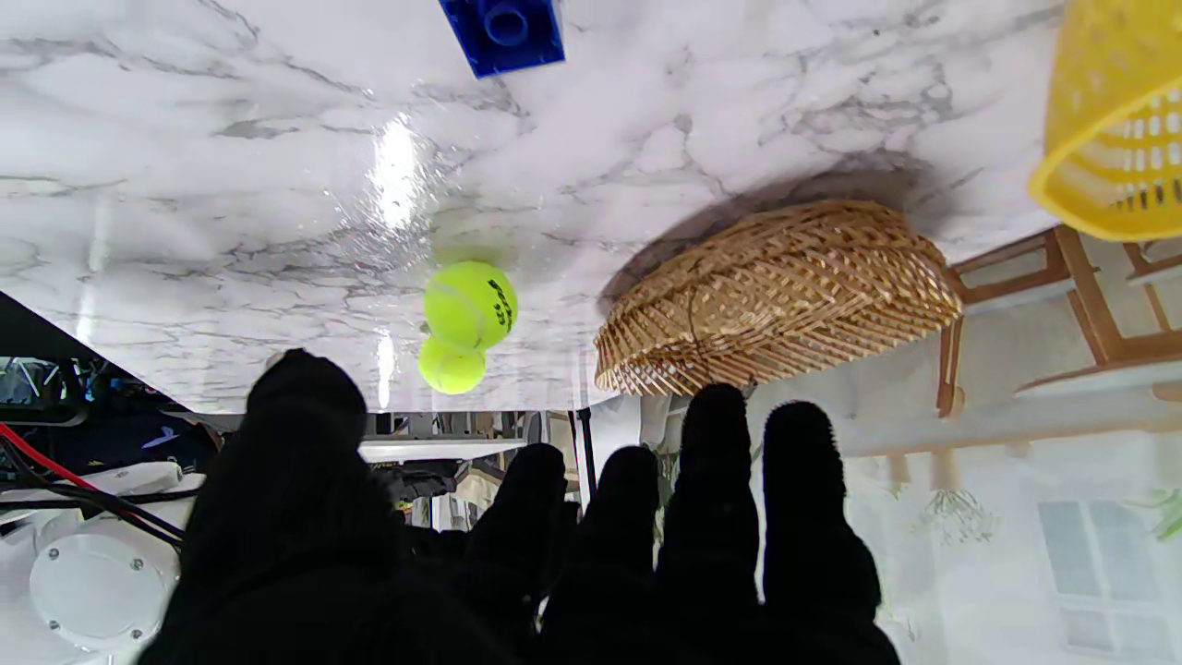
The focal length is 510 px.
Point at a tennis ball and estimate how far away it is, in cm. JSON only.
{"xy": [469, 298], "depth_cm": 33.3}
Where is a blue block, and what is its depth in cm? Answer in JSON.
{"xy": [506, 29], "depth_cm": 15.8}
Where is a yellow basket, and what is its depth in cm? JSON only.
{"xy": [1105, 183], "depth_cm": 22.1}
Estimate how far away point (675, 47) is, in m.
0.195
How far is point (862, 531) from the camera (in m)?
0.726
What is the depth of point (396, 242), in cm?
32.8
